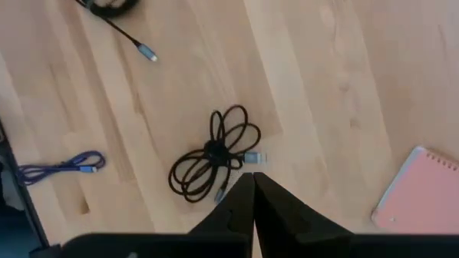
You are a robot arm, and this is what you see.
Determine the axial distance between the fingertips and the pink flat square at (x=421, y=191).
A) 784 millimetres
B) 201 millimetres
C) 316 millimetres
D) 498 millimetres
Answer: B
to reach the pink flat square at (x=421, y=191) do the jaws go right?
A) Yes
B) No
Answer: A
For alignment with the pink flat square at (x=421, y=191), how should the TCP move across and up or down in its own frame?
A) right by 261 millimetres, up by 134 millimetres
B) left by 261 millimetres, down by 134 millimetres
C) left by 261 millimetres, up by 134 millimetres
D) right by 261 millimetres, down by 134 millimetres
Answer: D
